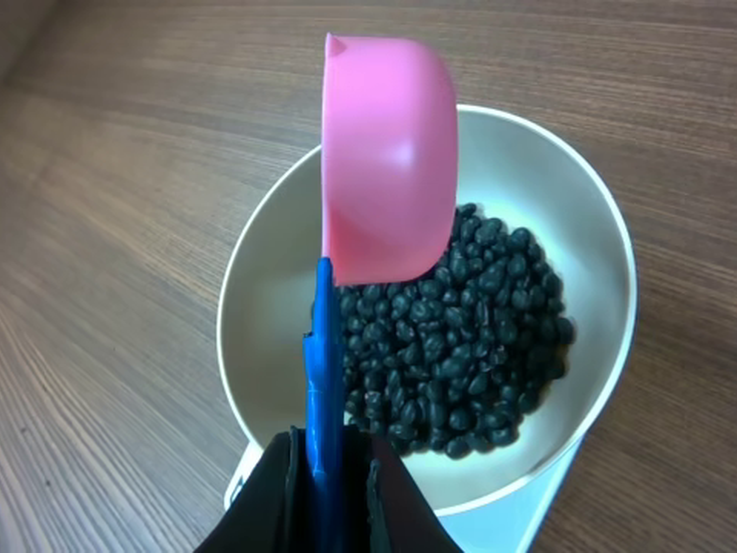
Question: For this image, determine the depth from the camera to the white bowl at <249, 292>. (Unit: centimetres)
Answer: 23.9 centimetres

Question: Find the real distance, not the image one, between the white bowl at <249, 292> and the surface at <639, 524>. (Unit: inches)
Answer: 8.0 inches

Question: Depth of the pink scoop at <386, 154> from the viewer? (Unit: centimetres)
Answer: 11.6 centimetres

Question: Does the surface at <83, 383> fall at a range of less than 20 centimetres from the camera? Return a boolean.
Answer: false

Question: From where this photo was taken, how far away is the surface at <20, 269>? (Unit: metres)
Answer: 0.492 metres

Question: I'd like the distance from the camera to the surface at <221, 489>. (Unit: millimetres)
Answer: 311 millimetres

